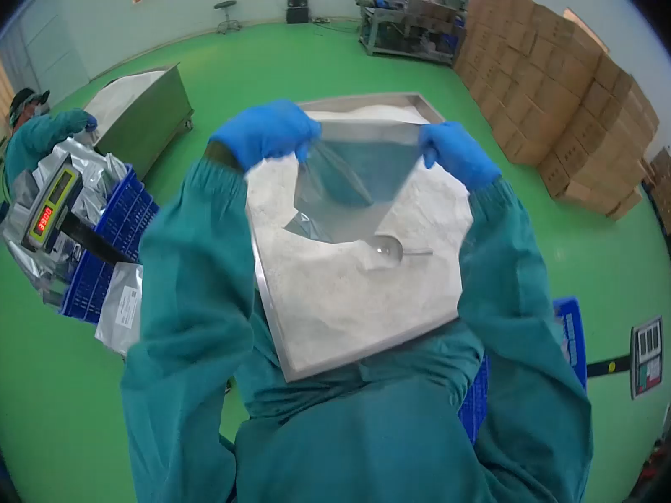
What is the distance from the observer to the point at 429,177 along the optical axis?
0.629 meters

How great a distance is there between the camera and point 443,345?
0.510 m

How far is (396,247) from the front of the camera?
66.8 centimetres

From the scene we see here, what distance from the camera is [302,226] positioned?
47.6 centimetres

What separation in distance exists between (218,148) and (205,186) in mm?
37

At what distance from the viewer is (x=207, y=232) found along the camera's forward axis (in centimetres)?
19.7

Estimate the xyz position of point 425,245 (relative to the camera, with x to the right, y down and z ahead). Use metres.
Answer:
(0.240, -0.016, 0.662)

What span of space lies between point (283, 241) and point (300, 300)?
0.152 m

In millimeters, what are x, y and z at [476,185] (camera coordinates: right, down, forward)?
(174, -82, 278)

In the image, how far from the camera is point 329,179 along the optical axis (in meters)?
0.335

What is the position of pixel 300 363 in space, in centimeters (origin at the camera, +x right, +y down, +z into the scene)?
(-7.3, 23.6, 50.3)

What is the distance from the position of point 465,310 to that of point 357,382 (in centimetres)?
29.7

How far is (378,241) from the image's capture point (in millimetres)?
669

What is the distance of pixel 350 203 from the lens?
36.6 centimetres

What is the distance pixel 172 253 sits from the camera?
0.605 ft
